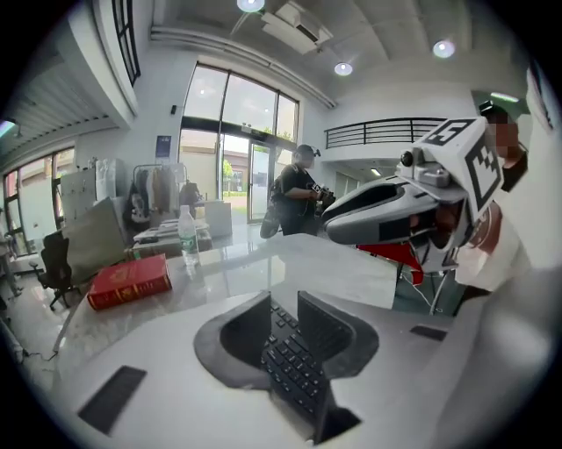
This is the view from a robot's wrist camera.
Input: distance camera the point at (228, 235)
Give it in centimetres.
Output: 308.3 centimetres
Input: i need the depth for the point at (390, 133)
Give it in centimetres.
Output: 303.0 centimetres
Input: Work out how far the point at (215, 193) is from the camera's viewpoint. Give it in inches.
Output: 124.6 inches
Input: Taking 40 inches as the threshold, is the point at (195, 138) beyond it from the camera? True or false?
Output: True
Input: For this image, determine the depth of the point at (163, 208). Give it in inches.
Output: 77.0 inches
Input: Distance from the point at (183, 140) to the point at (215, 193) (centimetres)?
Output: 153.9 centimetres
